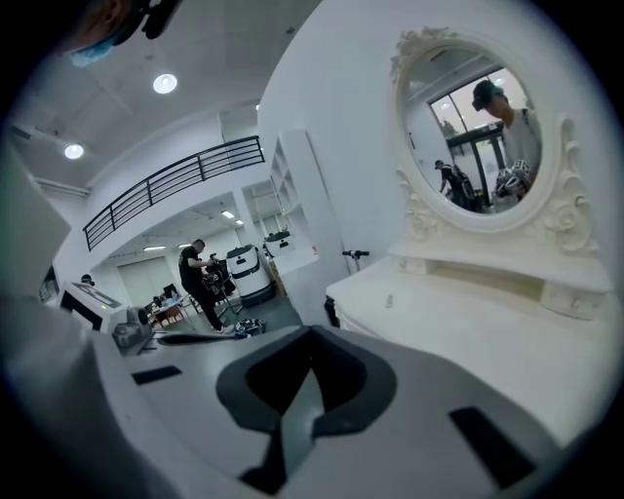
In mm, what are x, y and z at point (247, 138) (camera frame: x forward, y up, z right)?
(2984, 2830, -1662)

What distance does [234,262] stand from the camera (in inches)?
94.39

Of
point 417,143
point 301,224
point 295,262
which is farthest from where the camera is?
point 301,224

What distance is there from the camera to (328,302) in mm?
948

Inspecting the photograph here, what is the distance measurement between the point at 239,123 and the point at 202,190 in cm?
227.6

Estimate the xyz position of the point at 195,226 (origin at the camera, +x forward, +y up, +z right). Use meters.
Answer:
(3.813, 0.771, -3.643)

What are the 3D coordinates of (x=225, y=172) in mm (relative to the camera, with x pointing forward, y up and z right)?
(2894, 1855, -2042)

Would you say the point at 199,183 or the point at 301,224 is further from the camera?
the point at 199,183

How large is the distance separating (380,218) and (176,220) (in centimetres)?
450.8

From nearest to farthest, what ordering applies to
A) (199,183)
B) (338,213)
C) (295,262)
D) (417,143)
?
(417,143)
(338,213)
(295,262)
(199,183)

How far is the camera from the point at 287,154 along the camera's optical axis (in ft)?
3.573

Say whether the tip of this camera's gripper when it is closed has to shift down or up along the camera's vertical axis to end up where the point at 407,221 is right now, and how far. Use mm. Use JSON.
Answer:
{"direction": "up", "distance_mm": 185}

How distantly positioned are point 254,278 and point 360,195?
2.317 m

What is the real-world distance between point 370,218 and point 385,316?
2.048 feet

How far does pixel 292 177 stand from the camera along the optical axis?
1.129 m

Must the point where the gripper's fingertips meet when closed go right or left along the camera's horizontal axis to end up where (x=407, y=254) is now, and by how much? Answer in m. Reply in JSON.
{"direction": "right", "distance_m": 0.366}

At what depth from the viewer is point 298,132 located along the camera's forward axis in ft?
3.569

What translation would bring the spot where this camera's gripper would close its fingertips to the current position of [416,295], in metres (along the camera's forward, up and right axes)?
(0.294, -0.087, 0.334)

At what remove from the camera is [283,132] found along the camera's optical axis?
1050 millimetres

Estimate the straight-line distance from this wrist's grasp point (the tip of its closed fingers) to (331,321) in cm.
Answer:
98.2

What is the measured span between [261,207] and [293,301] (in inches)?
144.50

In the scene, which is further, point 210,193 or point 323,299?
point 210,193

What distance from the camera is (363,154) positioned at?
68.8 centimetres

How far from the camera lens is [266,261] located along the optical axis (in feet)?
10.462

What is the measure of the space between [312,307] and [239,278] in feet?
5.749

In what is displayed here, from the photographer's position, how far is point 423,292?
398 millimetres

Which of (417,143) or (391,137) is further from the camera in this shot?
(391,137)
